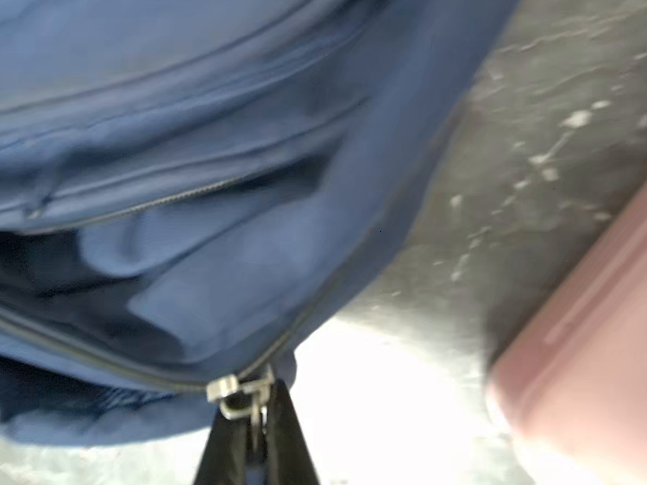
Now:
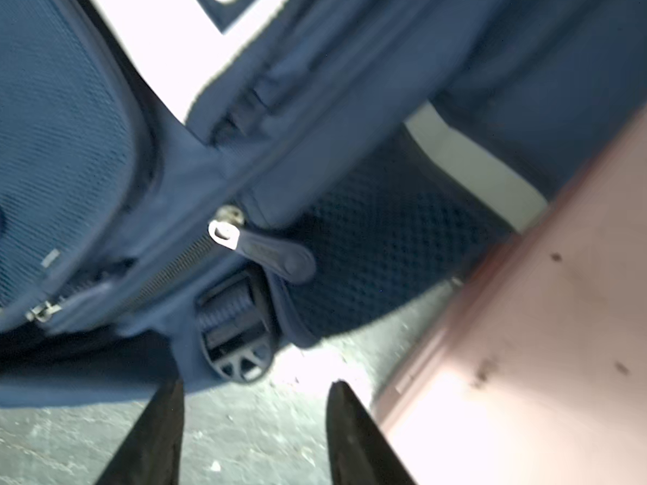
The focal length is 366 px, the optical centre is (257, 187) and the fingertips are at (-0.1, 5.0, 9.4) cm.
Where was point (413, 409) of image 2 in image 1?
[582, 361]
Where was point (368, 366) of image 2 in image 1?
[466, 318]
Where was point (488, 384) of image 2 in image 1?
out of view
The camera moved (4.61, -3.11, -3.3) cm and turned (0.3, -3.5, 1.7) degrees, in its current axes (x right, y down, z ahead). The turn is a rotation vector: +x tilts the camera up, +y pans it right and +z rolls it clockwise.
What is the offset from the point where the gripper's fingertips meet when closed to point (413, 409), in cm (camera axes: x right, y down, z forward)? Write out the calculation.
In image 1: (582, 361)
Lens distortion: small
Corrected for the turn = (582, 361) rotated by (-0.3, 3.5, -1.7) degrees = (631, 363)
Parallax in x = 631 - 413 = 218 px
Pixels from centre = 631 - 257 = 374 px
Depth = (focal length · move right - pixels from centre · move ahead) / parallax = (366 · 4.61 - 374 · (-3.3)) / 218 = (1687.26 - (-1234.2)) / 218 = 2921.46 / 218 = 13.4 cm
Right of the camera ≈ 5.7 cm
Down from the camera ≈ 7.6 cm
Offset = (right, down, depth) - fingertips = (5.7, 7.6, 13.4) - (-0.1, 5.0, 9.4) = (5.8, 2.6, 4.0) cm
Between the fingers? no
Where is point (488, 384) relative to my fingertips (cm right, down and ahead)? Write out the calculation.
In image 1: out of view, so can't triangulate
Estimated depth ≈ 12.5 cm
Right of the camera ≈ 7.9 cm
Down from the camera ≈ 6.3 cm
Offset = (right, down, depth) - fingertips = (7.9, 6.3, 12.5) - (-0.1, 5.0, 9.4) = (8.0, 1.3, 3.1) cm
Between the fingers? no
